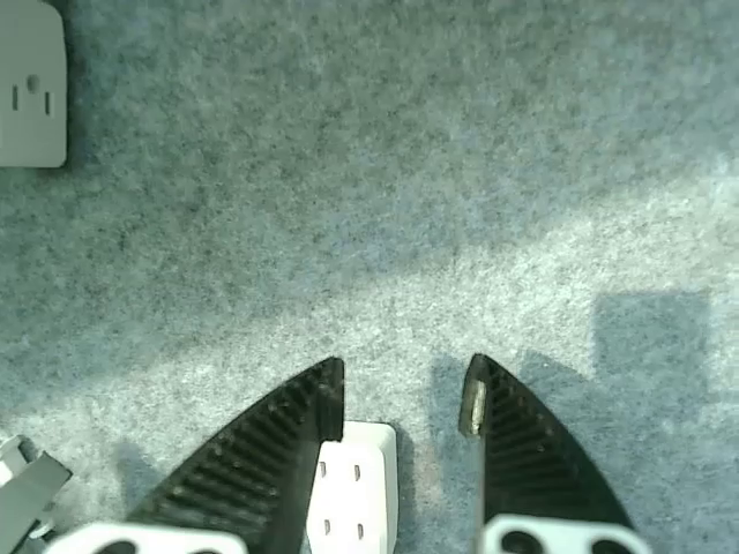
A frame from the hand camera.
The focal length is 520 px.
How far is the white rectangular plastic socket block located at <358, 485> to point <215, 427>?
Answer:
Estimated: 60 mm.
How far is point <214, 182> to point <56, 211>?
Answer:
Estimated: 57 mm.
How far is point <506, 81> to point <276, 500>?
Answer:
Estimated: 139 mm.
How far is point <181, 200> to point <719, 534>?
Answer:
Estimated: 233 mm.
which one closer to camera, point <276, 500> or the white rectangular plastic socket block located at <358, 485>?
Answer:
It looks like point <276, 500> is nearer.
Give me the depth of point <215, 427>.
Answer:
196 mm.
whats closer to the camera point <506, 81> or point <719, 534>
Answer:
That would be point <506, 81>.
Give me the range from the camera to point <56, 211>.
Answer:
Close to 182 mm.
